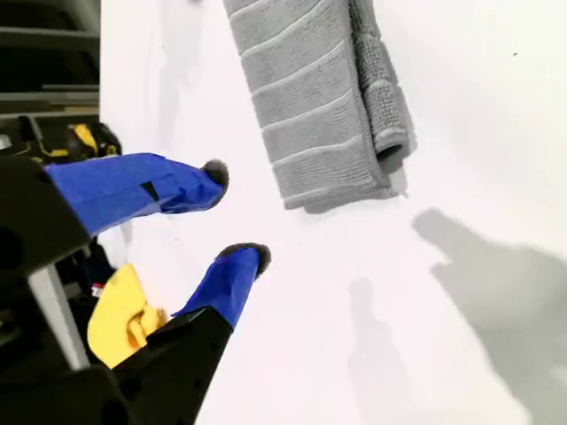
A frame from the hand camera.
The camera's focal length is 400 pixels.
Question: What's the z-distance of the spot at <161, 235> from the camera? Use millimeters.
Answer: I'd say 554 mm.

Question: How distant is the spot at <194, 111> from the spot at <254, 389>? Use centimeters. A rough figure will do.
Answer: Somewhere around 29 cm.

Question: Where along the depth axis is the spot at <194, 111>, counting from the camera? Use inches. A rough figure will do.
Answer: 16 in from the camera.

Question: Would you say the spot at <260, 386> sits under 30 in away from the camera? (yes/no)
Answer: Yes

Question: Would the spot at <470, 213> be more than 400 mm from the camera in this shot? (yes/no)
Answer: No

